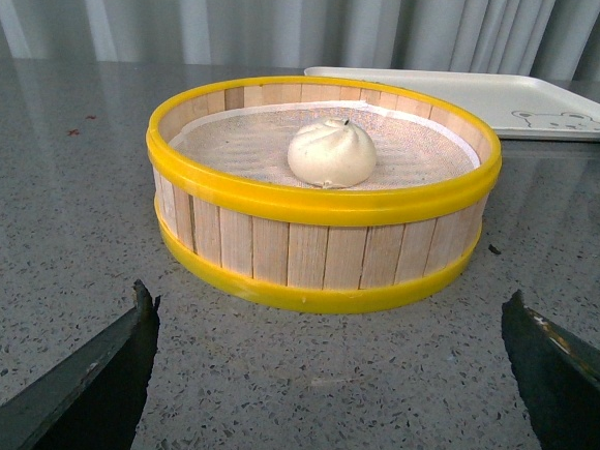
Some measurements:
<question>At what distance from the camera does the spot at pixel (429, 180) appear?</question>
<answer>It's roughly 28.2 centimetres from the lens.</answer>
<question>Please tell me the depth of the steamer basket at (321, 253) as seen from the camera.</question>
<answer>Approximately 18.9 centimetres.</answer>
<question>In this picture, how far from the camera is the spot at pixel (280, 220)?</question>
<answer>I'd say 18.1 centimetres.</answer>
